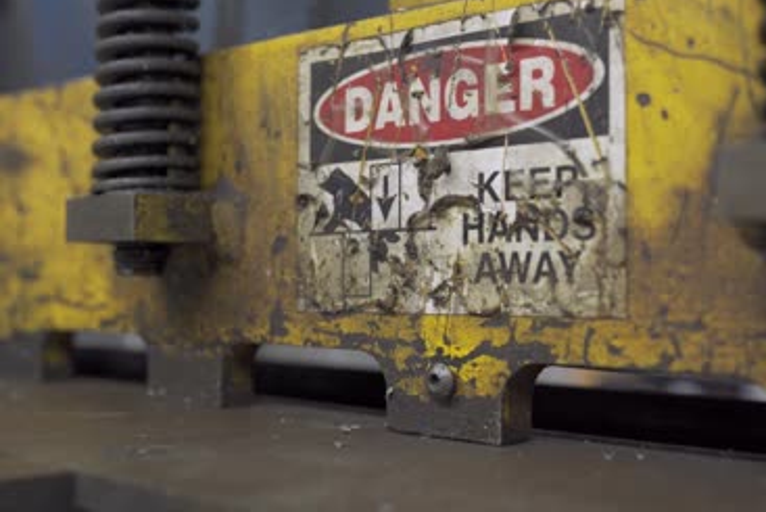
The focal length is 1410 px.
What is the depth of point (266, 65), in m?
0.55
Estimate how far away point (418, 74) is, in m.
0.50
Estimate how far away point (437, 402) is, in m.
0.49
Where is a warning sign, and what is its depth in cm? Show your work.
Position in the image: (470, 166)
Edge pixels: (299, 237), (625, 95)
Apparent size = √((625 − 299)² + (237 − 95)²) = 356 px
Physical size ≈ 12.3 cm
Depth = focal length × physical size ÷ apparent size = 1410 × 12.3 ÷ 356 = 48.7 cm
